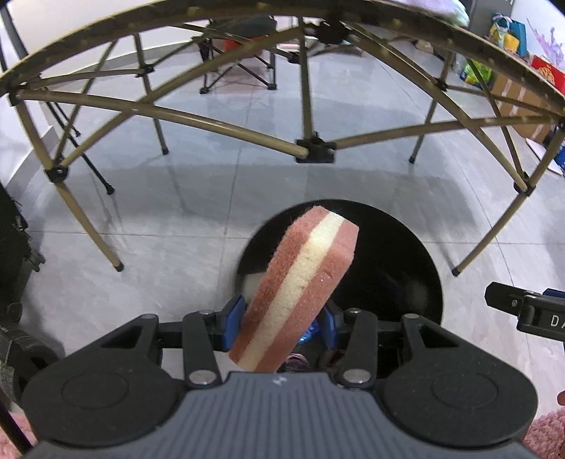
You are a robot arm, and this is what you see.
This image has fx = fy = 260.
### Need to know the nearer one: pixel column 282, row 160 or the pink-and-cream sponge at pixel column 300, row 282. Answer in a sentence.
Of the pink-and-cream sponge at pixel column 300, row 282 and pixel column 282, row 160, the one nearer the lens is the pink-and-cream sponge at pixel column 300, row 282.

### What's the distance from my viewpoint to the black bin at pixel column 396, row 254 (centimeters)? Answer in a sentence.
The depth of the black bin at pixel column 396, row 254 is 30.9 centimeters.

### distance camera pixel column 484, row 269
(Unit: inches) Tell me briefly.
The depth of pixel column 484, row 269 is 22.2 inches.

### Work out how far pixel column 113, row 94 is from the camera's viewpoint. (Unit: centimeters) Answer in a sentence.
Pixel column 113, row 94 lies at roughly 111.4 centimeters from the camera.

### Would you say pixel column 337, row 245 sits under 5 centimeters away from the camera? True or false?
false

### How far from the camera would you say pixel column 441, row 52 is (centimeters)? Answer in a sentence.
Pixel column 441, row 52 appears at a camera distance of 195.6 centimeters.

